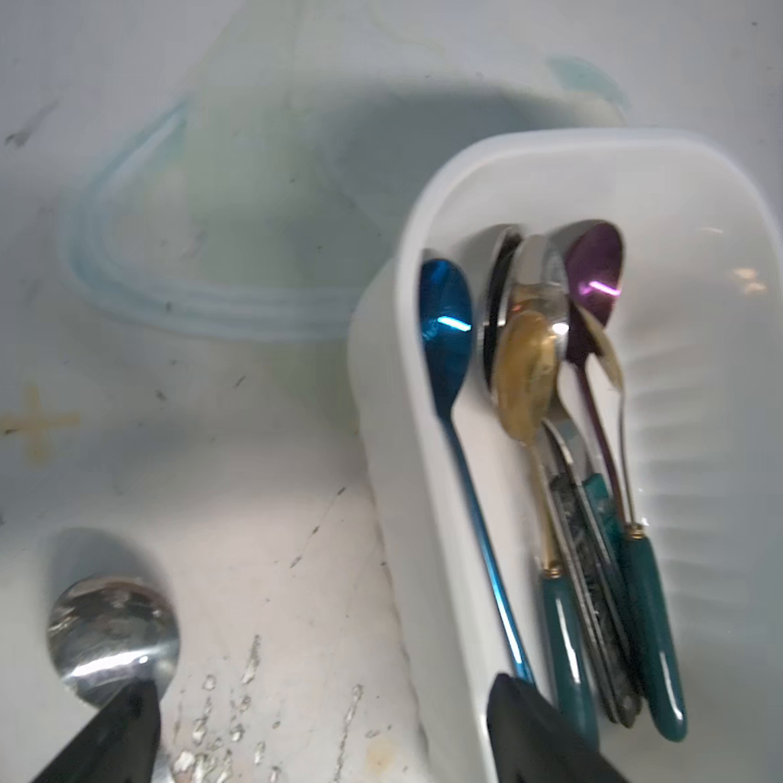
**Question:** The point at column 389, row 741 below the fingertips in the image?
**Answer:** yes

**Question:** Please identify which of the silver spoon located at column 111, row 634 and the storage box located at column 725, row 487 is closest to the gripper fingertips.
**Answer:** silver spoon

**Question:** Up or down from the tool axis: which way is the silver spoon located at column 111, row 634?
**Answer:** down

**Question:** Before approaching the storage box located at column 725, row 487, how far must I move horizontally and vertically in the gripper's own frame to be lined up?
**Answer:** right 6.7 inches, down 0.8 inches

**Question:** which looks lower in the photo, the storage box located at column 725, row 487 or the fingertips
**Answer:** the fingertips

